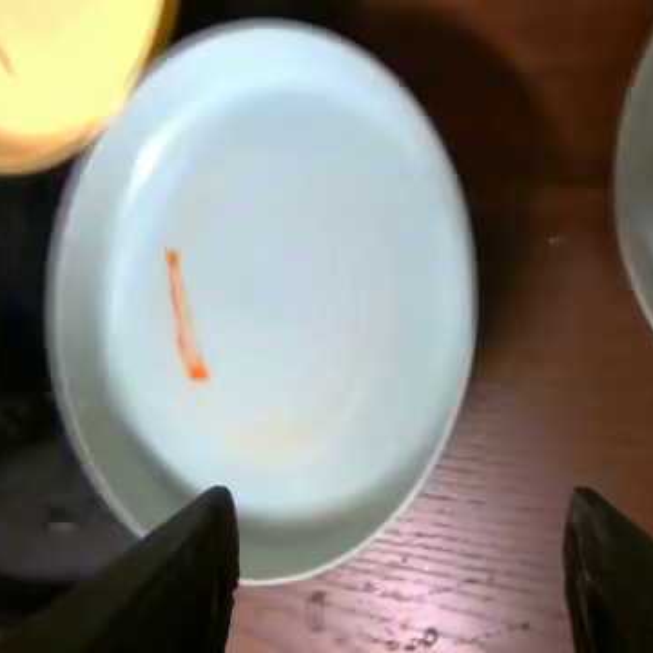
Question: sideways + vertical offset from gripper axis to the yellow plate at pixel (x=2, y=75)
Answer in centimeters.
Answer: 16.4 cm to the left, 6.5 cm up

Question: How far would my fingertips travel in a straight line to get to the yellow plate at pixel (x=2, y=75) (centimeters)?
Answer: 26.0 cm

